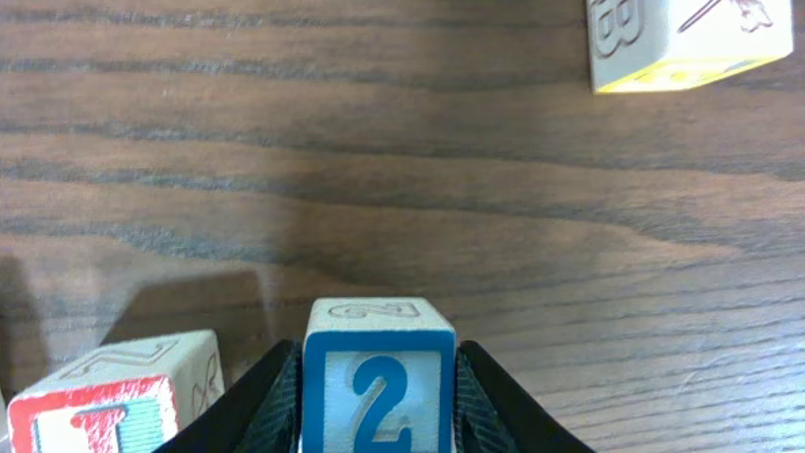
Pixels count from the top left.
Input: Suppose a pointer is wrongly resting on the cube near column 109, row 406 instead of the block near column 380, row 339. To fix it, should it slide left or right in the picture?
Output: right
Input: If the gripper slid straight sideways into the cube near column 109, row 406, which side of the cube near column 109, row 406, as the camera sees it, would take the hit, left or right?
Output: right
